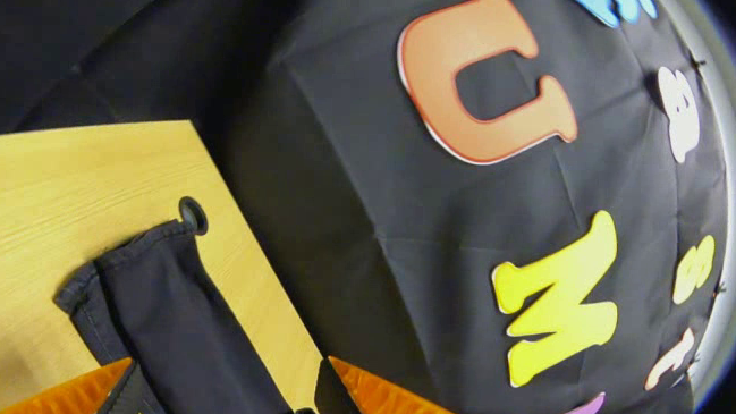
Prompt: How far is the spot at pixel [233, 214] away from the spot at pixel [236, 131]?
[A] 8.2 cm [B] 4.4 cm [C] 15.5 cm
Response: [C]

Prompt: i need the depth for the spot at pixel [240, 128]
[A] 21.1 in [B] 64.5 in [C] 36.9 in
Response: [A]

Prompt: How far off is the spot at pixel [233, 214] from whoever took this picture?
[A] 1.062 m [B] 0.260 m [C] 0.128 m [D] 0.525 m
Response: [D]

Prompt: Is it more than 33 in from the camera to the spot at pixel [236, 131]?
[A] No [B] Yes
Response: [A]

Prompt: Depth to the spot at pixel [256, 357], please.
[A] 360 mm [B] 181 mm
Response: [A]

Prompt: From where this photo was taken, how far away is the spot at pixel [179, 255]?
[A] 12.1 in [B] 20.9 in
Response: [A]

